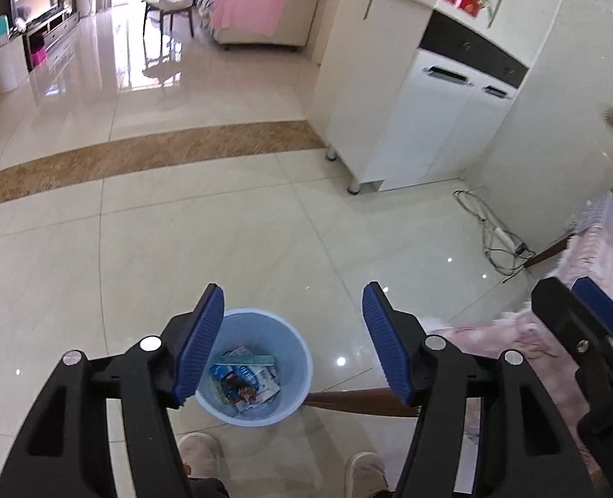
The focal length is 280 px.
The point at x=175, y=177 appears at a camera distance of 102 cm.
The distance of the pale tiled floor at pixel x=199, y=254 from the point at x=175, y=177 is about 38 cm.
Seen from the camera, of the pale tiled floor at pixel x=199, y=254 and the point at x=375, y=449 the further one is the pale tiled floor at pixel x=199, y=254.
